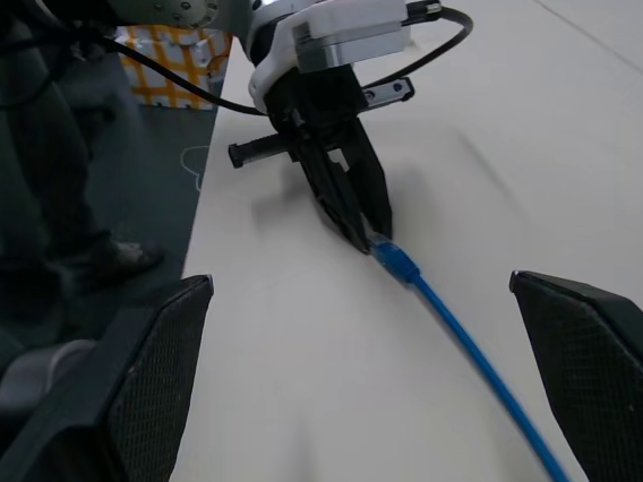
The scene depth at point (310, 143) is 259 millimetres.
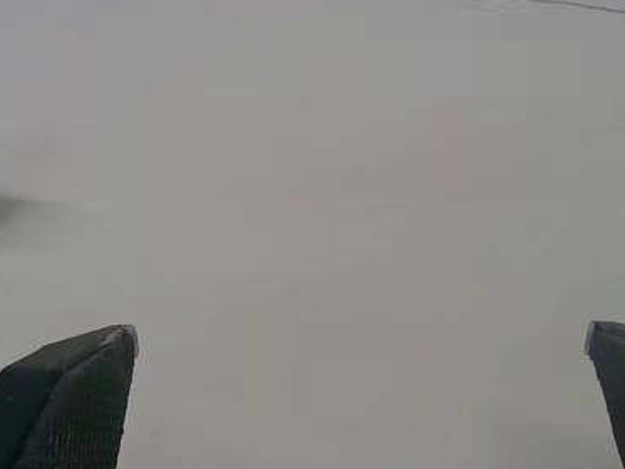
The scene depth at point (51, 449) is 68 millimetres.
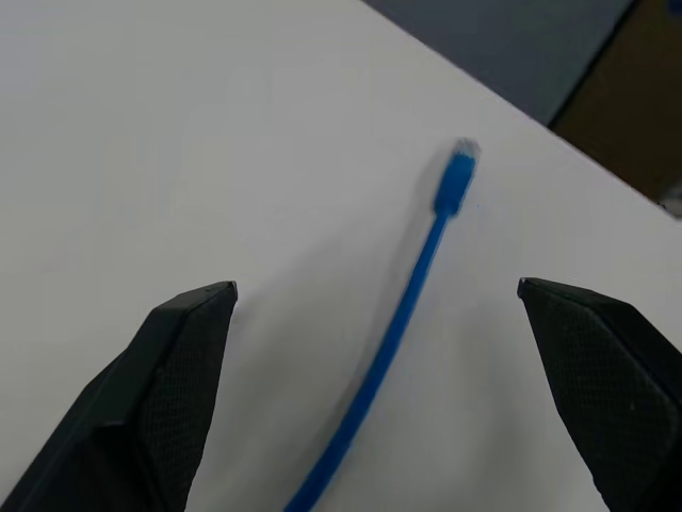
The scene depth at point (151, 484) is 60 millimetres.
